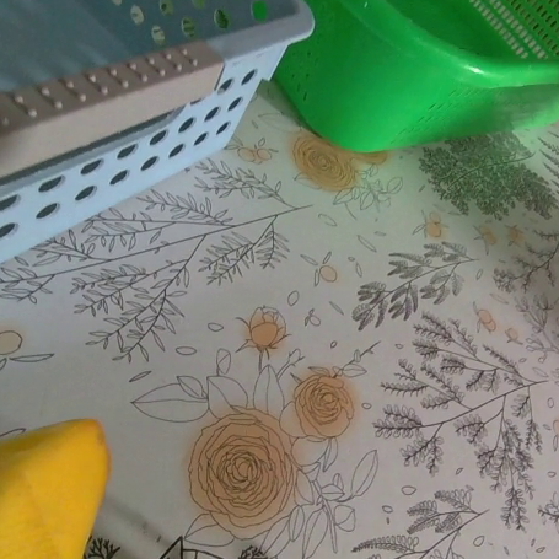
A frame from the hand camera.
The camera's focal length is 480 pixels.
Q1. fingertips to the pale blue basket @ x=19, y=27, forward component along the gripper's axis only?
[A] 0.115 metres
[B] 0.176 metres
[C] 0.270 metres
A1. [B]

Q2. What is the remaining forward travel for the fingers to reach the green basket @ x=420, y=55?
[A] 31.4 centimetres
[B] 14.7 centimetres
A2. [B]

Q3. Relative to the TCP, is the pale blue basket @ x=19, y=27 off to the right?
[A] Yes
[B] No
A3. [B]

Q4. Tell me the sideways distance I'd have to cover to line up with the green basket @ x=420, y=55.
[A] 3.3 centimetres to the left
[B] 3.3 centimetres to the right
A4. [B]

